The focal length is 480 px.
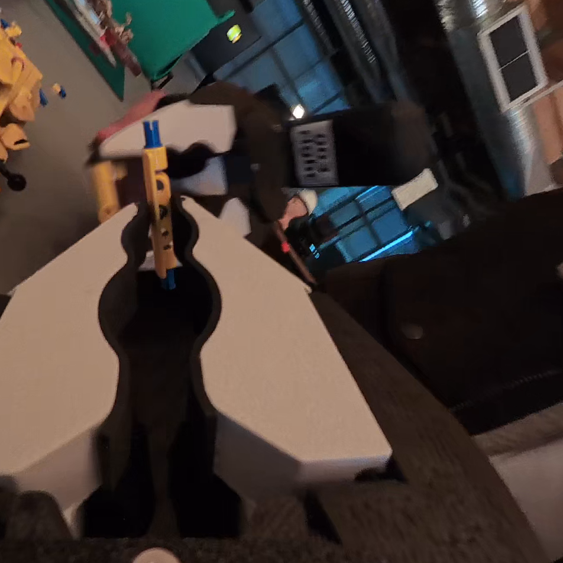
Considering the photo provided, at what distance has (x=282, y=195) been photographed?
0.312 metres

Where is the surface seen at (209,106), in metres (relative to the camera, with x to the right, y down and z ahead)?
(-0.039, -0.090, 0.237)

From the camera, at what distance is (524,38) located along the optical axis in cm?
378.5

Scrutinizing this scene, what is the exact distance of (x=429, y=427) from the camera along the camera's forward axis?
0.259 ft

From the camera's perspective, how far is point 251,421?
0.073 m

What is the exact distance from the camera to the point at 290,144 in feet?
1.030

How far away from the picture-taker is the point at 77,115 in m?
0.472

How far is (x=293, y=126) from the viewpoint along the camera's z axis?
30.9cm

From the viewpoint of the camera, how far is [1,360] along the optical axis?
72 millimetres

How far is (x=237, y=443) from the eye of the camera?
7.1 centimetres
